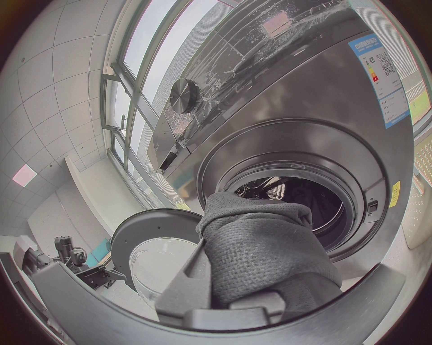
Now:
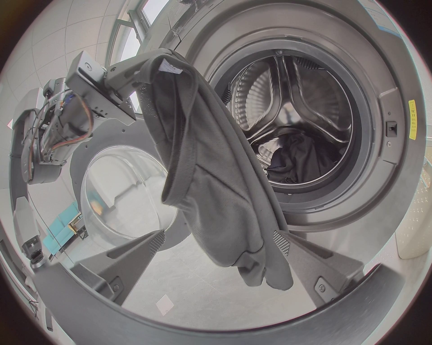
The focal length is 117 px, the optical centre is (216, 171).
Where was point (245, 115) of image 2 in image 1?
hidden
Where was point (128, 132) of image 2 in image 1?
[163, 227]
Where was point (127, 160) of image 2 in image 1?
[169, 248]
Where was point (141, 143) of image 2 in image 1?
[177, 234]
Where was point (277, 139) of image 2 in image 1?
[282, 185]
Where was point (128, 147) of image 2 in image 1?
[166, 238]
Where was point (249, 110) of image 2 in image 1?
hidden
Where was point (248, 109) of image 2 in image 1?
hidden
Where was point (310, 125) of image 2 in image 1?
hidden
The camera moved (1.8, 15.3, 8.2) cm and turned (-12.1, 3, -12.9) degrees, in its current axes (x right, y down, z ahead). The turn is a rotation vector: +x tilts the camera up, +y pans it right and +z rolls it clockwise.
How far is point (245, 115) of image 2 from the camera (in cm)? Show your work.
Same point in image 1: hidden, so can't triangulate
Depth by eye ~ 49.0 cm
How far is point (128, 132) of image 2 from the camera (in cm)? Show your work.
Same point in image 1: (163, 227)
Lens distortion: too large to triangulate
Depth by eye ~ 23.3 cm
